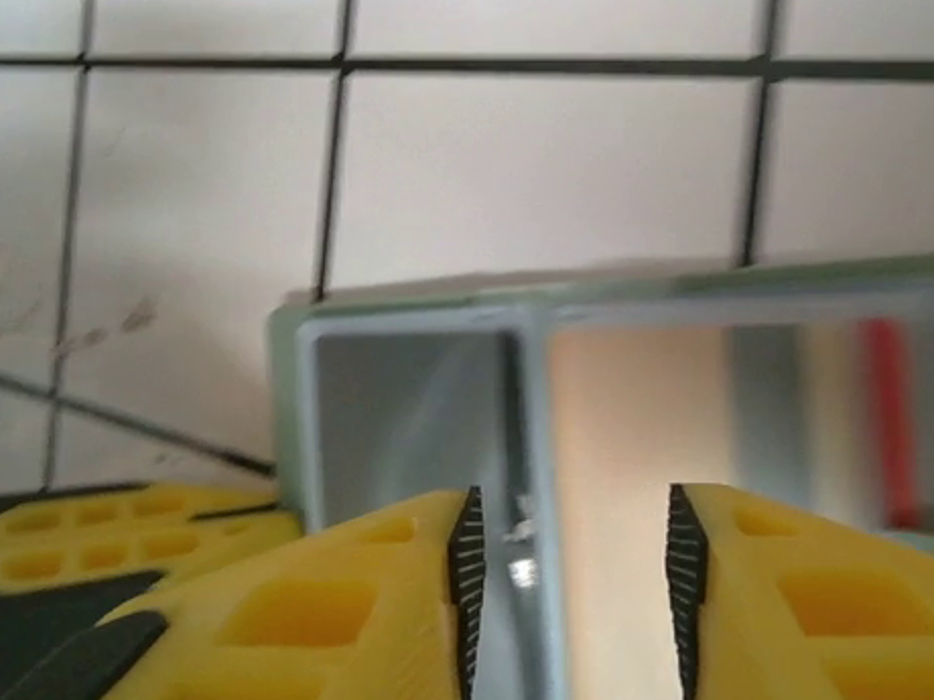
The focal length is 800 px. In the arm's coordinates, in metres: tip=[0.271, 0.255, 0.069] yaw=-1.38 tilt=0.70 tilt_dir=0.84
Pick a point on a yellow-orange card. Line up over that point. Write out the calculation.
Yellow-orange card: at (640, 408)
Where the gripper would land: (722, 442)
Gap right in the image ~ -0.015 m
Gap up in the image ~ 0.005 m
Image right, in the arm's axes = (cos(yaw), sin(yaw)) = (cos(-1.38), sin(-1.38)) = (0.190, -0.982)
Image up, in the arm's axes = (-sin(yaw), cos(yaw)) = (0.982, 0.190)
Move = gap right * image right + gap up * image up = -0.015 * (0.190, -0.982) + 0.005 * (0.982, 0.190) = (0.002, 0.016) m
Goal = tip + move = (0.271, 0.255) + (0.002, 0.016) = (0.273, 0.271) m
Length of the move = sqrt(0.002**2 + 0.016**2) = 0.016 m
Lined up before moving (within 0.02 m)? 0.016 < 0.02, so yes
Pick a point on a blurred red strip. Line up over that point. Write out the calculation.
Blurred red strip: at (888, 418)
Where the gripper would land: (722, 442)
Gap right in the image ~ 0.029 m
Gap up in the image ~ 0.006 m
Image right, in the arm's axes = (cos(yaw), sin(yaw)) = (cos(-1.38), sin(-1.38)) = (0.190, -0.982)
Image up, in the arm's axes = (-sin(yaw), cos(yaw)) = (0.982, 0.190)
Move = gap right * image right + gap up * image up = 0.029 * (0.190, -0.982) + 0.006 * (0.982, 0.190) = (0.011, -0.027) m
Goal = tip + move = (0.271, 0.255) + (0.011, -0.027) = (0.282, 0.228) m
Length of the move = sqrt(0.011**2 + (-0.027)**2) = 0.029 m
Lined up before moving (within 0.02 m)? 0.029 >= 0.02, so no
